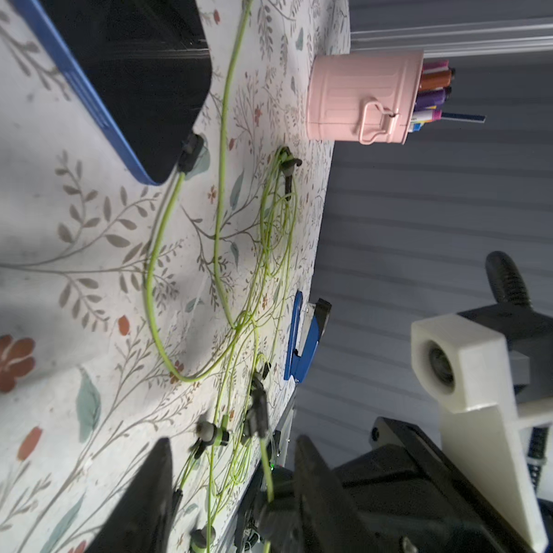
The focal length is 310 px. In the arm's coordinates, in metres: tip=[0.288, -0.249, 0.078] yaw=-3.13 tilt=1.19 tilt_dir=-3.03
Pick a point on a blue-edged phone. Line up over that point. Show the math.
Blue-edged phone: pixel (128, 50)
Going straight down, the gripper lands at: (79, 396)
Error right in the image ~ 0.034 m
Error up in the image ~ 0.109 m
Image right, in the arm's axes = (cos(yaw), sin(yaw)) = (cos(-3.13), sin(-3.13)) = (-1.000, -0.012)
Image up, in the arm's axes = (-sin(yaw), cos(yaw)) = (0.012, -1.000)
Move = error right * image right + error up * image up = 0.034 * (-1.000, -0.012) + 0.109 * (0.012, -1.000) = (-0.033, -0.109) m
Target = tip + move = (0.288, -0.249) + (-0.033, -0.109) = (0.255, -0.358) m
Distance to move = sqrt((-0.033)**2 + (-0.109)**2) = 0.114 m
Lined up already (within 0.02 m)? 0.114 >= 0.02, so no
